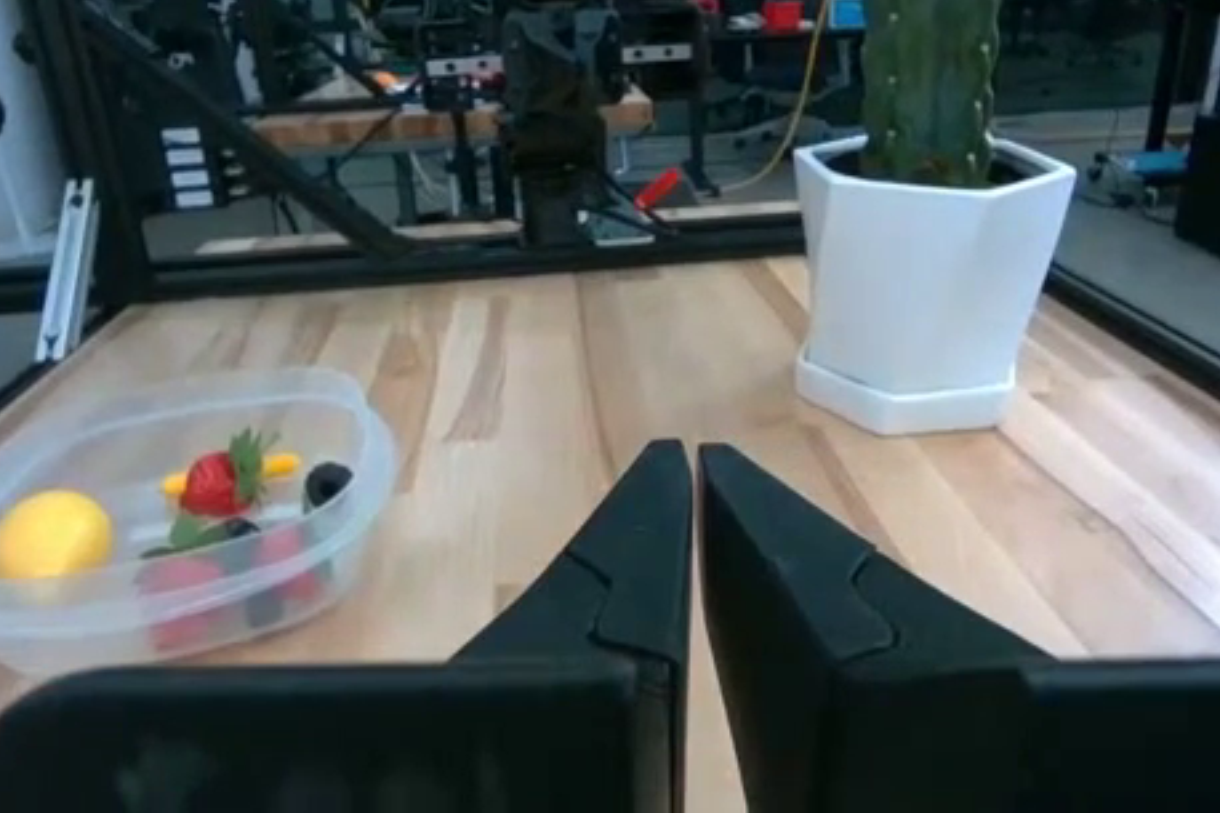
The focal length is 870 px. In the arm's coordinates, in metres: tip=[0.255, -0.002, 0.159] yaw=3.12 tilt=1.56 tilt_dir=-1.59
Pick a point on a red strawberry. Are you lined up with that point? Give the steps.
Red strawberry: pixel (174, 571)
Going straight down, the gripper lands: below the image
Gap right in the image ≈ -0.181 m
Gap up in the image ≈ 0.162 m
Image right, in the arm's axes = (cos(yaw), sin(yaw)) = (cos(3.12), sin(3.12)) = (-1.000, 0.022)
Image up, in the arm's axes = (-sin(yaw), cos(yaw)) = (-0.022, -1.000)
Move = gap right · image right + gap up · image up = -0.181 · (-1.000, 0.022) + 0.162 · (-0.022, -1.000) = (0.177, -0.166) m
New position = tip + move = (0.255, -0.002) + (0.177, -0.166) = (0.432, -0.168) m
Length of the move = √(0.177² + (-0.166)²) = 0.243 m
Lined up (within 0.02 m)? 0.243 ≥ 0.02, so no
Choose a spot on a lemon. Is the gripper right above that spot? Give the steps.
Lemon: pixel (51, 542)
Going straight down, the gripper lands: below the image
Gap right in the image ≈ -0.252 m
Gap up in the image ≈ 0.200 m
Image right, in the arm's axes = (cos(yaw), sin(yaw)) = (cos(3.12), sin(3.12)) = (-1.000, 0.022)
Image up, in the arm's axes = (-sin(yaw), cos(yaw)) = (-0.022, -1.000)
Move = gap right · image right + gap up · image up = -0.252 · (-1.000, 0.022) + 0.200 · (-0.022, -1.000) = (0.248, -0.206) m
New position = tip + move = (0.255, -0.002) + (0.248, -0.206) = (0.503, -0.208) m
Length of the move = √(0.248² + (-0.206)²) = 0.322 m
Lined up (within 0.02 m)? 0.322 ≥ 0.02, so no
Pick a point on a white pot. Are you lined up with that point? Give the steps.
White pot: pixel (928, 254)
Going straight down, the gripper lands: below the image
Gap right in the image ≈ 0.133 m
Gap up in the image ≈ 0.320 m
Image right, in the arm's axes = (cos(yaw), sin(yaw)) = (cos(3.12), sin(3.12)) = (-1.000, 0.022)
Image up, in the arm's axes = (-sin(yaw), cos(yaw)) = (-0.022, -1.000)
Move = gap right · image right + gap up · image up = 0.133 · (-1.000, 0.022) + 0.320 · (-0.022, -1.000) = (-0.140, -0.317) m
New position = tip + move = (0.255, -0.002) + (-0.140, -0.317) = (0.115, -0.319) m
Length of the move = √((-0.140)² + (-0.317)²) = 0.347 m
Lined up (within 0.02 m)? 0.347 ≥ 0.02, so no
